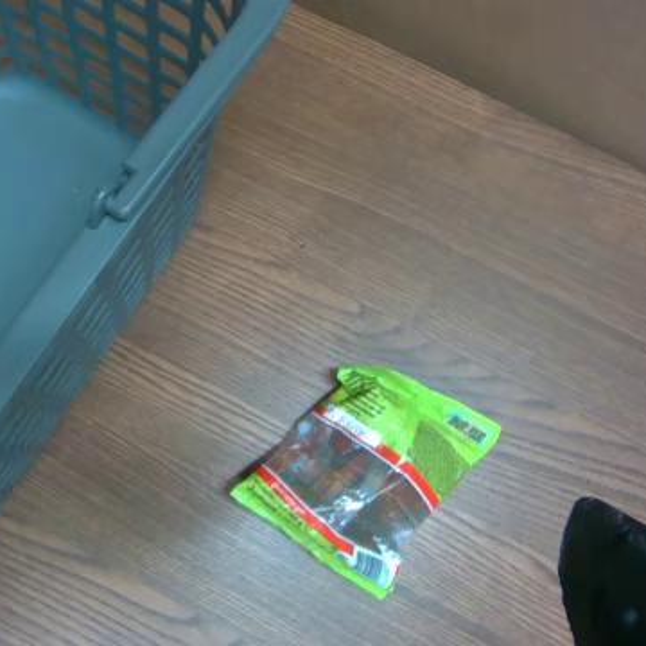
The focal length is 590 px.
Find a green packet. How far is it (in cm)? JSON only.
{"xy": [375, 456], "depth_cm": 44.3}
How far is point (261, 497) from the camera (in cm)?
44.8
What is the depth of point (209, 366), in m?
0.494
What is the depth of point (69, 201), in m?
0.505
